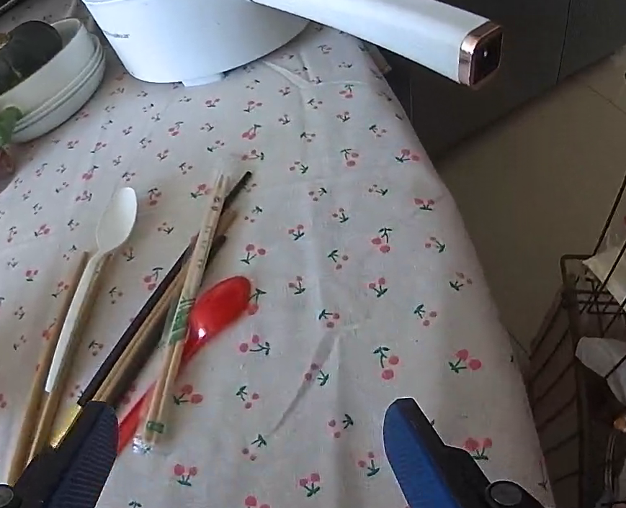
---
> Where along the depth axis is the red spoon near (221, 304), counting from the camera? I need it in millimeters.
255
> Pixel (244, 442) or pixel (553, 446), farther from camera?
pixel (553, 446)
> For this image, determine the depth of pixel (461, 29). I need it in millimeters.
211
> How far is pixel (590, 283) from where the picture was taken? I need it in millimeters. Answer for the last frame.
328
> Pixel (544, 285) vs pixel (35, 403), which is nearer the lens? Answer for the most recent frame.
pixel (35, 403)
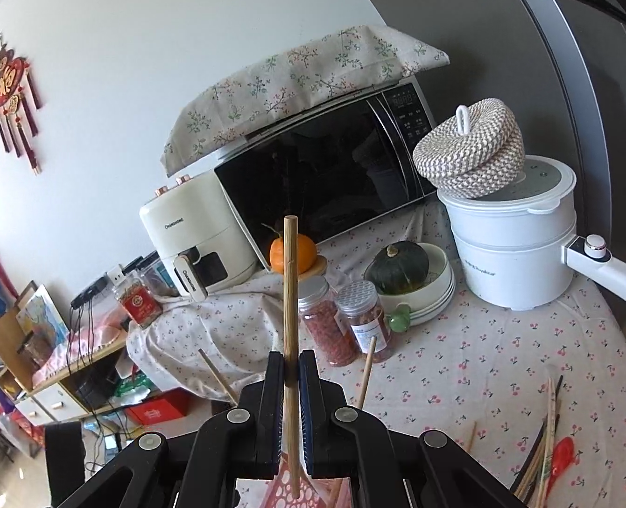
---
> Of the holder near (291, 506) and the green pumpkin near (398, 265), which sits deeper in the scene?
green pumpkin
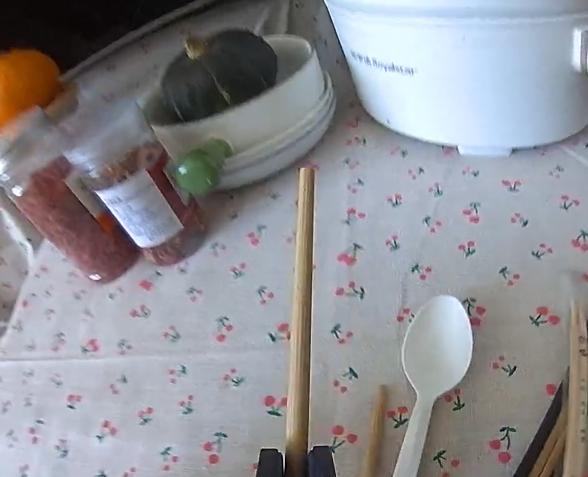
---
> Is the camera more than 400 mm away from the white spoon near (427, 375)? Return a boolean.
False
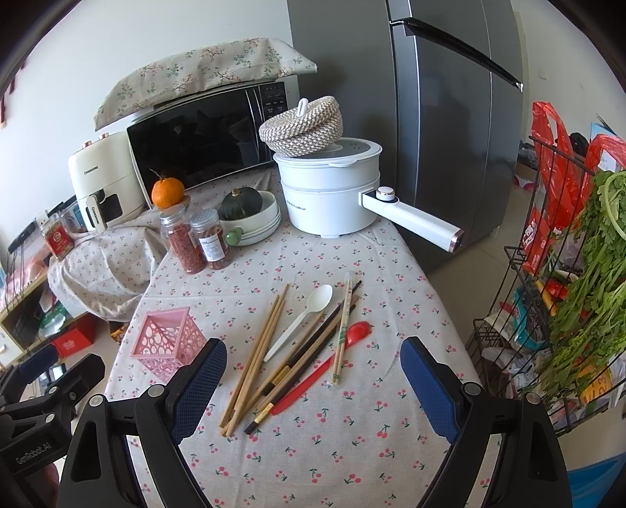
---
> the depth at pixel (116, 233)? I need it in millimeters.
534
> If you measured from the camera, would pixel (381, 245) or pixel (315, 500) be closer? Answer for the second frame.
pixel (315, 500)
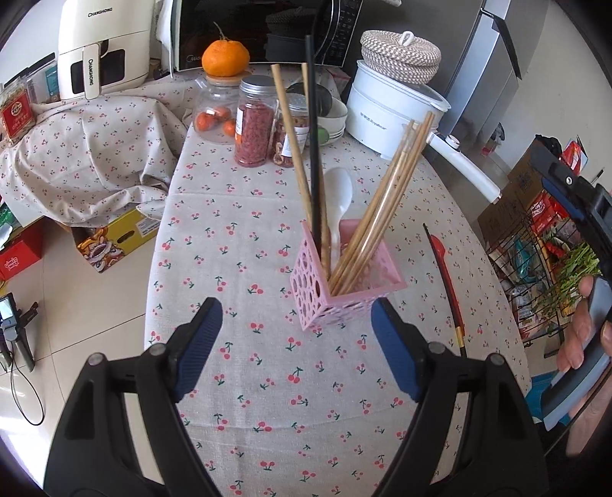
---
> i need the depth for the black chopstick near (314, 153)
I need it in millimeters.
144
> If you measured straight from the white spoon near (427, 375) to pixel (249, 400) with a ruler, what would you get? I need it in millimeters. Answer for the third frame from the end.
98
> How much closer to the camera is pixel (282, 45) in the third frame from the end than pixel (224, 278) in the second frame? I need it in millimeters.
313
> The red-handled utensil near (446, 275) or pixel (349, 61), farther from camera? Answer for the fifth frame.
pixel (349, 61)
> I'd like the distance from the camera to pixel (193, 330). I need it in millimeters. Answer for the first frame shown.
248
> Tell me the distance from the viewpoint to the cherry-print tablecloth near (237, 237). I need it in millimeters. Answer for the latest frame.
297
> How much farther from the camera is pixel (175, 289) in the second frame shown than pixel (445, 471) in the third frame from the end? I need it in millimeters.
597
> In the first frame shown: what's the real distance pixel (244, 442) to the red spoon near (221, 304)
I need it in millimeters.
83
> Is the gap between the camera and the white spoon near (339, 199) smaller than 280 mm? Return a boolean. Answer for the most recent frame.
True
